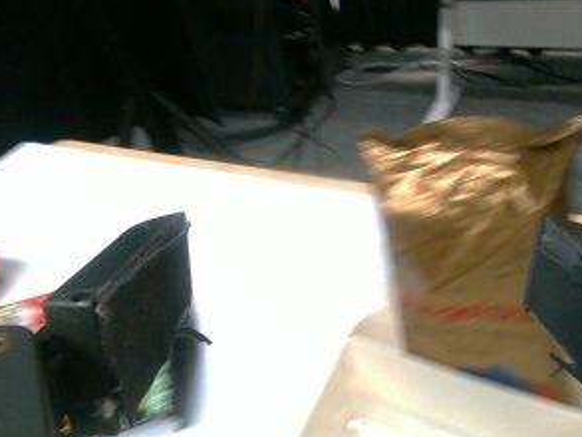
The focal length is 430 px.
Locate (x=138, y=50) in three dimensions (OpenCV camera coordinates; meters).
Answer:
(-0.527, -0.582, 1.524)

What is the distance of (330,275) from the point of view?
366 millimetres

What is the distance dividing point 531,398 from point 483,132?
0.132 metres

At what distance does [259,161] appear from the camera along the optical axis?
1669mm

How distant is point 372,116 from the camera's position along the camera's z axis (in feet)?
5.751

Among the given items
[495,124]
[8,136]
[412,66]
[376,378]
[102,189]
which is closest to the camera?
[495,124]

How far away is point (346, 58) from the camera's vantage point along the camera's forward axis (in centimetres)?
219.2

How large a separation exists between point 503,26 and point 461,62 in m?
0.506

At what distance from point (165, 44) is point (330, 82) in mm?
677

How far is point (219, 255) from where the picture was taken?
411mm

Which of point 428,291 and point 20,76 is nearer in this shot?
point 428,291

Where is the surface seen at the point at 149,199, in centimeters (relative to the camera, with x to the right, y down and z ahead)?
(-15.9, -2.1, 50.0)

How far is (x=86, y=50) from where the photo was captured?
4.922ft

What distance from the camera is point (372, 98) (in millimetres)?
1859

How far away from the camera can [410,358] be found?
0.777ft

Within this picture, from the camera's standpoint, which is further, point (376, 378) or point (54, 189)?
point (54, 189)

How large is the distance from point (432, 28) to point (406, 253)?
2.125m

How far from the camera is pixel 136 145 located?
1.708m

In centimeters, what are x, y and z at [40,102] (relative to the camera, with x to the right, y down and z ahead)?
(-78.1, -36.5, 139.3)

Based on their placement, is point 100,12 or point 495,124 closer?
point 495,124

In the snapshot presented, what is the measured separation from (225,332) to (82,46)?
1473 millimetres

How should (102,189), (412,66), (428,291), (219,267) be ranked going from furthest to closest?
(412,66) > (102,189) > (219,267) > (428,291)

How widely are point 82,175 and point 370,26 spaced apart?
1911 mm
